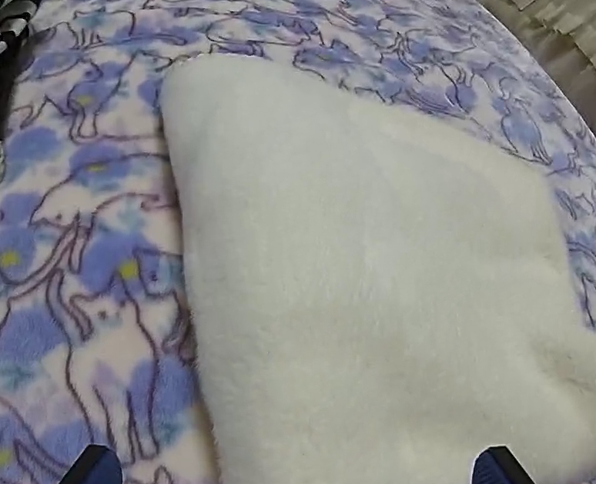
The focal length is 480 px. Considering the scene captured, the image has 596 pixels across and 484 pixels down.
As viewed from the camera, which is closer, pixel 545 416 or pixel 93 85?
pixel 545 416

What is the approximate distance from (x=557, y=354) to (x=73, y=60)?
0.447 meters

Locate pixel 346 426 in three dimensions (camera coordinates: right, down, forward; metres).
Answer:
(0.022, 0.082, 0.200)

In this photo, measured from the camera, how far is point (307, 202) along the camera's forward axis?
0.813ft

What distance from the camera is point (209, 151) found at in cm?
27.2

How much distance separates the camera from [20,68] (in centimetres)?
35.8

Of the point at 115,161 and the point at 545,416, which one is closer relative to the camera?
the point at 545,416

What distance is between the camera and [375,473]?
19.5 cm

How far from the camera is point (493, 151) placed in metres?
0.362

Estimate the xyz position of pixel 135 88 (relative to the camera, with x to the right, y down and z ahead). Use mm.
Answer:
(-132, -131, 362)

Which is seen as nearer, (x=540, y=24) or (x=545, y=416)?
(x=545, y=416)

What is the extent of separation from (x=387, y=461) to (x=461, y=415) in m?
0.051

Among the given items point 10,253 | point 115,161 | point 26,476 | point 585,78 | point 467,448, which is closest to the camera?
point 26,476

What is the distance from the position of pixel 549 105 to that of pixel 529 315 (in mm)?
443

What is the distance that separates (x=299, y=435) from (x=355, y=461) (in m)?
0.029

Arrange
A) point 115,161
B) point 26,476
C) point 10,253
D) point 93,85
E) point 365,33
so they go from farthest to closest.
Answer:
1. point 365,33
2. point 93,85
3. point 115,161
4. point 10,253
5. point 26,476

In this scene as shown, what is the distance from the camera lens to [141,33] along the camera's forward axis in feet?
1.353

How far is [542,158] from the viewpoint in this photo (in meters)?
0.495

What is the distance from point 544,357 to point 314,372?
159mm

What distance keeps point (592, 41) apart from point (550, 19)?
5.22 inches

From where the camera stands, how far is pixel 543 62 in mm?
1073

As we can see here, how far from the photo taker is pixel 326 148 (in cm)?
27.8

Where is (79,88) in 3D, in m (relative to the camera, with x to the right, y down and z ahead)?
(-0.178, -0.134, 0.351)
